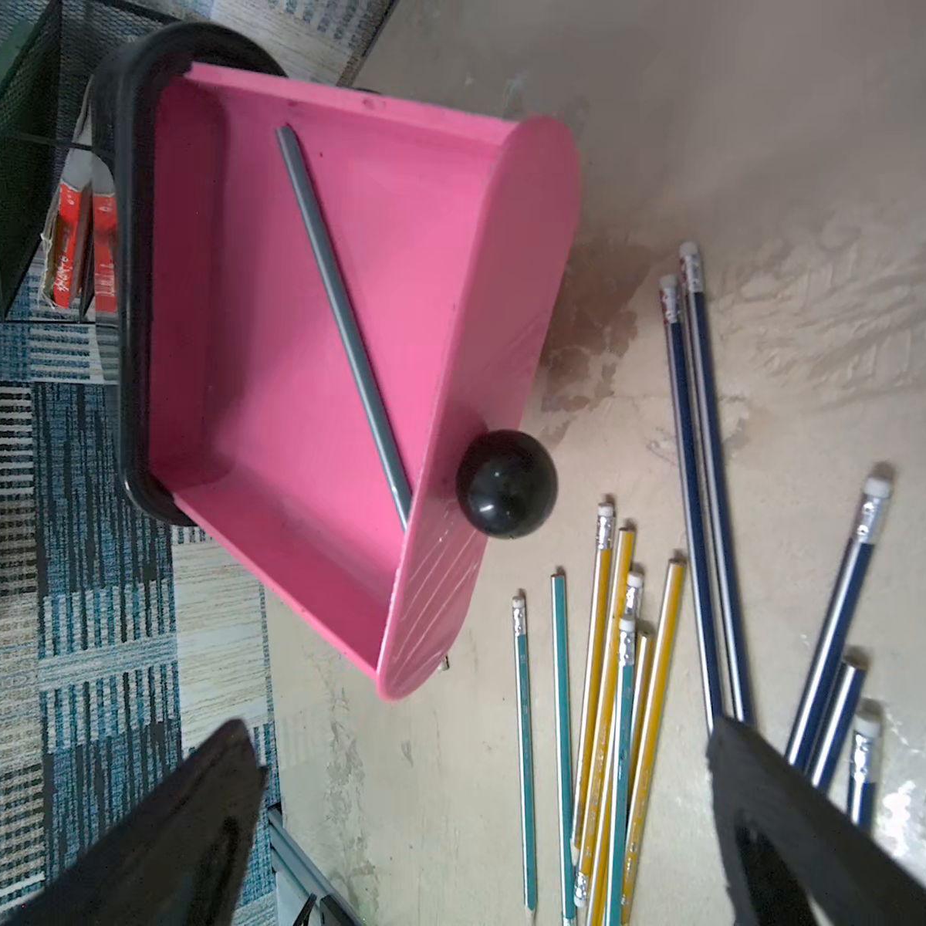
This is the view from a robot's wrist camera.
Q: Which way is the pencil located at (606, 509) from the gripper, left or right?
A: That's right.
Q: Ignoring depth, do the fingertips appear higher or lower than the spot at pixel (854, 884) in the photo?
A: In the photo, the fingertips appear higher than the spot at pixel (854, 884).
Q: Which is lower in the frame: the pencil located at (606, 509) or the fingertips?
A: In the frame, the fingertips appear lower than the pencil located at (606, 509).
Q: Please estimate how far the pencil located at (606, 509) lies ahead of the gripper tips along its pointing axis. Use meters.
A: 0.152 m or so.
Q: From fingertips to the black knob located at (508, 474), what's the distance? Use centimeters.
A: About 7.1 cm.
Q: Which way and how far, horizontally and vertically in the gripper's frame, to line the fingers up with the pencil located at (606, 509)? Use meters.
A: It's 0.058 m to the right and 0.045 m down.
